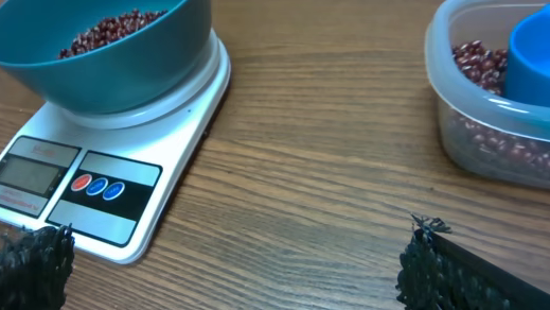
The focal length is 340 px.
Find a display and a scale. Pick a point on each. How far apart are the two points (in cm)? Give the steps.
Display: pixel (27, 174), depth: about 25.3 cm
Scale: pixel (86, 172), depth: about 24.2 cm
Difference across the image: about 5.0 cm
Depth difference = 25.3 - 24.2 = 1.1 cm
Distance = sqrt(difference across the image^2 + depth difference^2) = sqrt(5.0^2 + 1.1^2) = 5.1 cm
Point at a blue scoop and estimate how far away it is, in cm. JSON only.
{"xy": [533, 50], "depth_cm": 20.4}
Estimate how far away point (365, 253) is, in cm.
19.1
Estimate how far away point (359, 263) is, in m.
0.188
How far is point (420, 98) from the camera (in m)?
0.259
